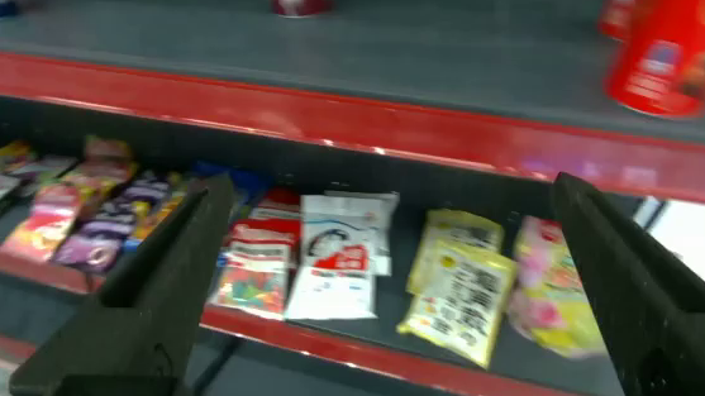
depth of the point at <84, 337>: 7.2 cm
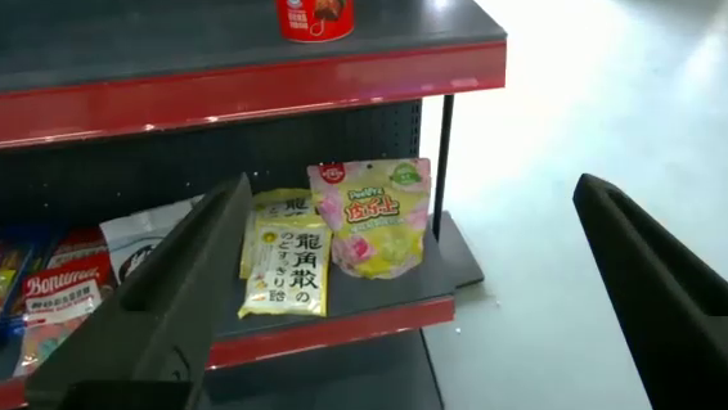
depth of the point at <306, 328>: 64.6 cm
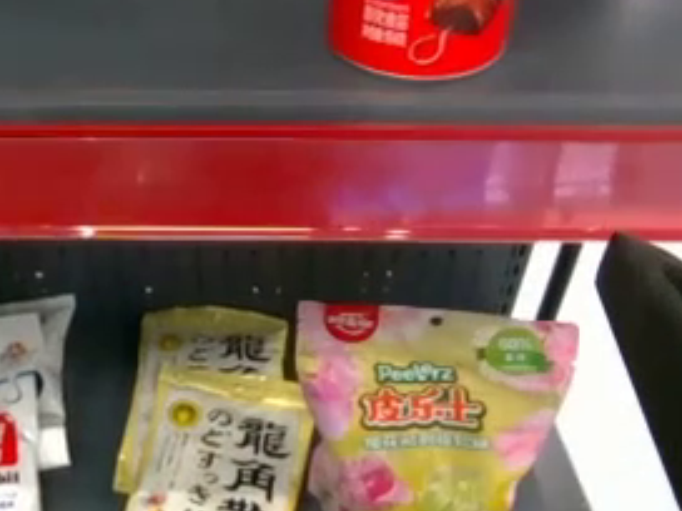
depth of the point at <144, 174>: 26.8 cm
